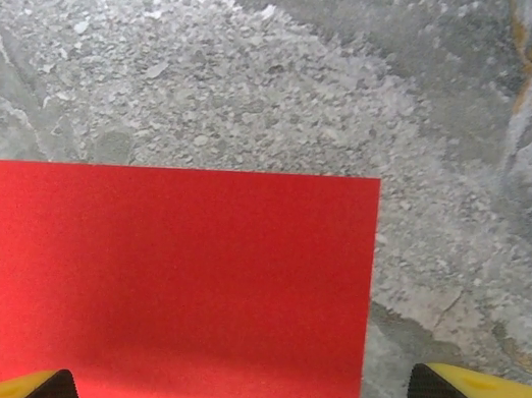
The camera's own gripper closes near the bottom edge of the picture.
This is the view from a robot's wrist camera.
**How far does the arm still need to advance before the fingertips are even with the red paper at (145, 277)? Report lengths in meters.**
0.020 m

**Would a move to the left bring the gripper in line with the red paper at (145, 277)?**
yep

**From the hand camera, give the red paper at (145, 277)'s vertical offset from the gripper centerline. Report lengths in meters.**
up: 0.018 m

